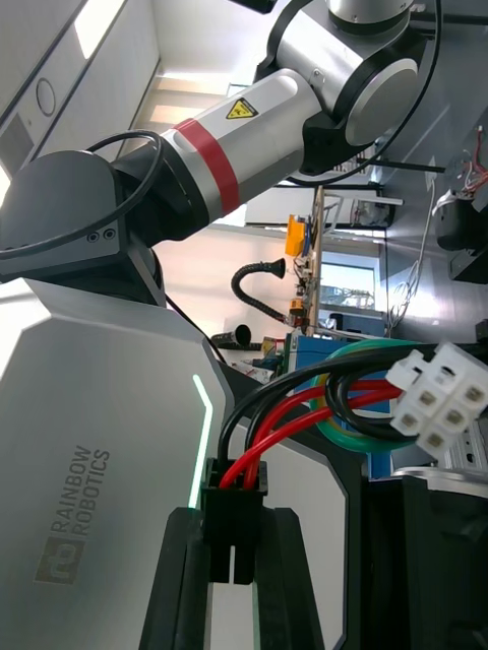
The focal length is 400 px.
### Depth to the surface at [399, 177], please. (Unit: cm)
Somewhere near 337.6 cm.

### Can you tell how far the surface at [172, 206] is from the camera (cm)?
Roughly 34.4 cm.

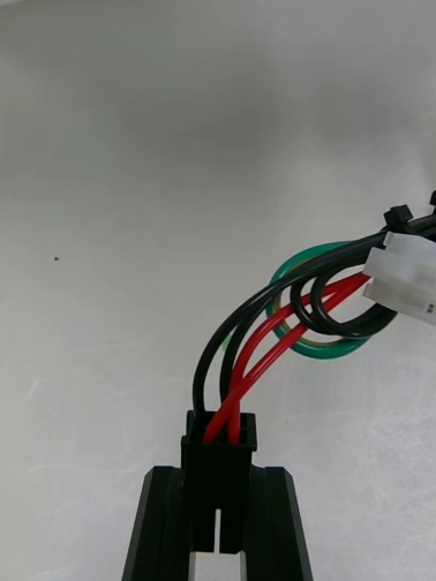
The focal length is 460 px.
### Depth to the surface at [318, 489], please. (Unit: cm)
Somewhere near 19.9 cm.

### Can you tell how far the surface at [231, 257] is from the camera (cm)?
Roughly 18.7 cm.

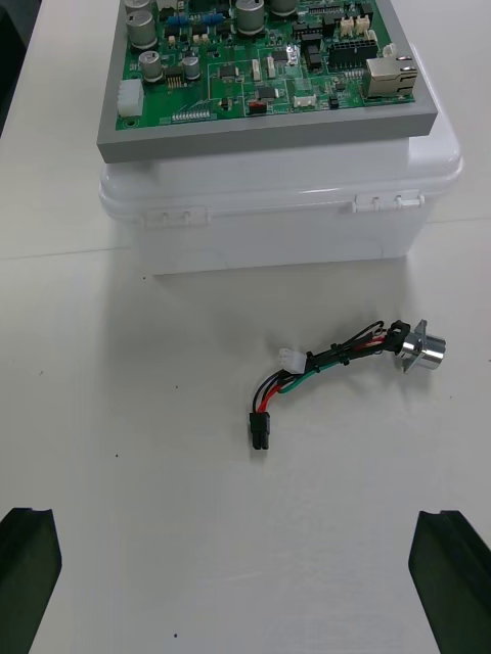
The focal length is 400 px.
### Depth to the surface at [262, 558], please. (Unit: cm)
Somewhere near 27.0 cm.

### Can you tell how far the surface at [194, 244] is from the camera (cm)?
Roughly 32.4 cm.

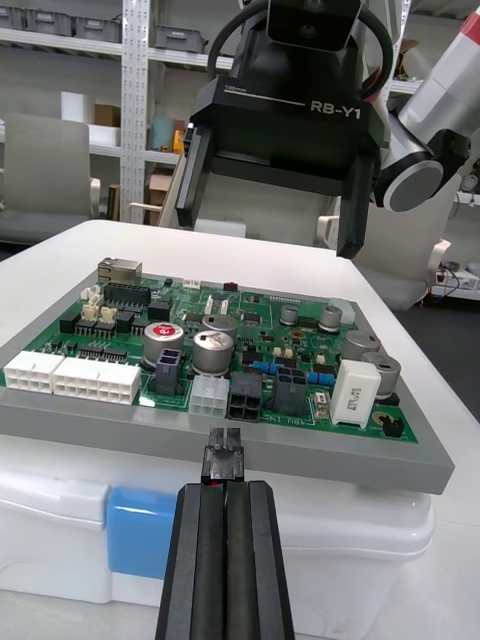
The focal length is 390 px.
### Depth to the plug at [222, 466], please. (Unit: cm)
Somewhere near 11.2 cm.

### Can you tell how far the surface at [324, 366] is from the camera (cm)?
Roughly 19.5 cm.

